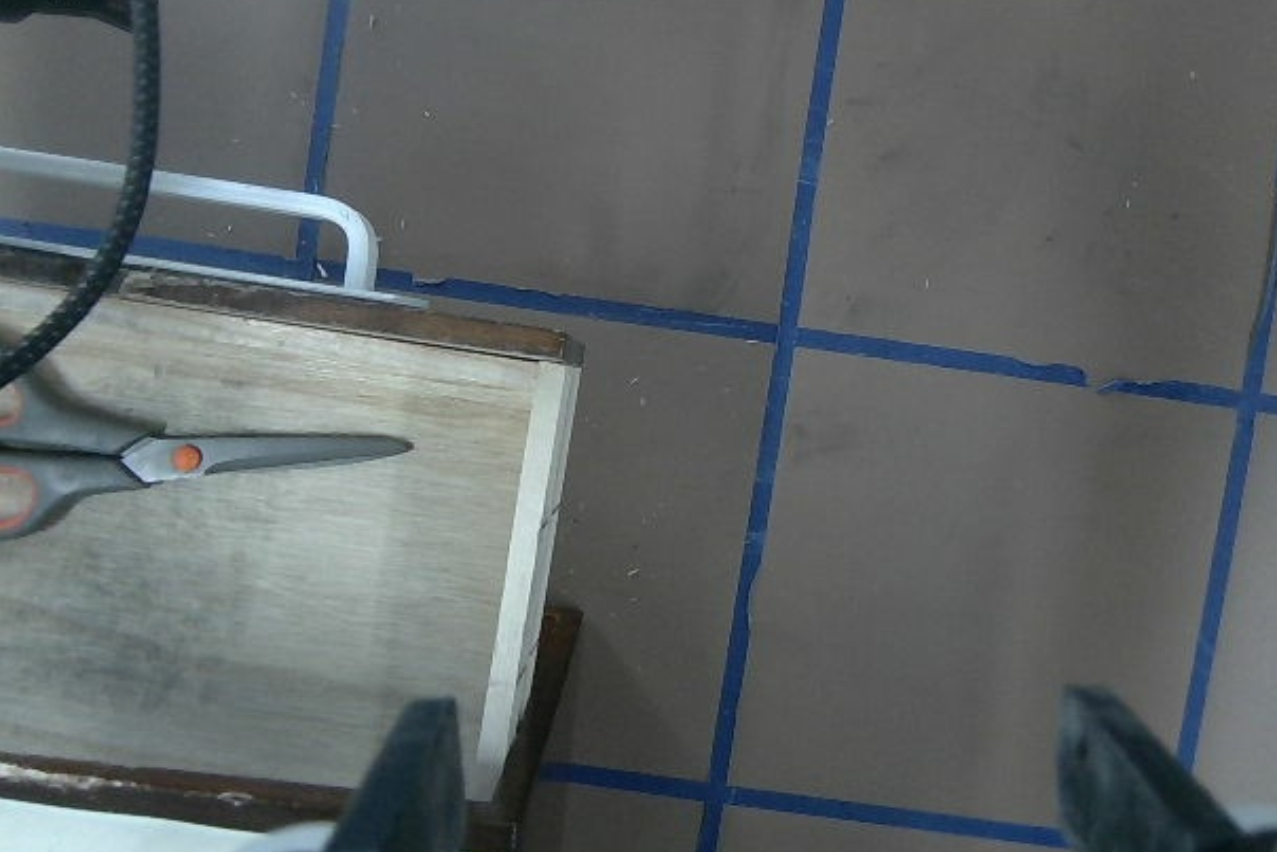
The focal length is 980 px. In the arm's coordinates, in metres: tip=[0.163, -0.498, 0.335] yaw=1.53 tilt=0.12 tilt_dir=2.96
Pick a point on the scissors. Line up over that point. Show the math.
Scissors: pixel (66, 453)
Spot straight below the gripper: (698, 485)
Gap right in the picture: about -0.238 m
Gap up in the picture: about 0.031 m
Picture right, in the arm's axes = (cos(yaw), sin(yaw)) = (cos(1.53), sin(1.53)) = (0.041, 0.999)
Picture up, in the arm's axes = (-sin(yaw), cos(yaw)) = (-0.999, 0.041)
Move = gap right * picture right + gap up * picture up = -0.238 * (0.041, 0.999) + 0.031 * (-0.999, 0.041) = (-0.041, -0.236) m
New position = tip + move = (0.163, -0.498) + (-0.041, -0.236) = (0.122, -0.734) m
Length of the move = sqrt((-0.041)^2 + (-0.236)^2) = 0.240 m
Lined up to begin with (within 0.02 m)? 0.240 >= 0.02, so no
